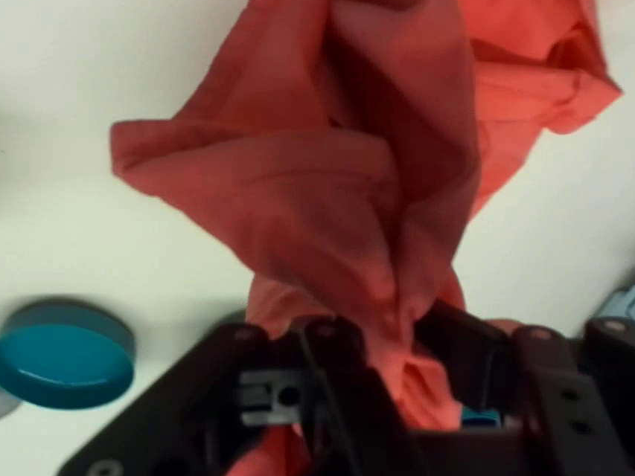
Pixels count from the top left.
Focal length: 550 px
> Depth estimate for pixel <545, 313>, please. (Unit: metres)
0.534 meters
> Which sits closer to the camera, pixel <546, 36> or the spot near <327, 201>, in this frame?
the spot near <327, 201>
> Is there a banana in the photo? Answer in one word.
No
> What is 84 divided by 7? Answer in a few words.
12
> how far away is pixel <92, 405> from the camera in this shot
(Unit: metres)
0.471 meters
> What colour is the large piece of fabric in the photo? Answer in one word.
Red
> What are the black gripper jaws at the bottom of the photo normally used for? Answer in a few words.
Grasping and holding objects
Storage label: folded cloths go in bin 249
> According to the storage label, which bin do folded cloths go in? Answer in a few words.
Bin 249
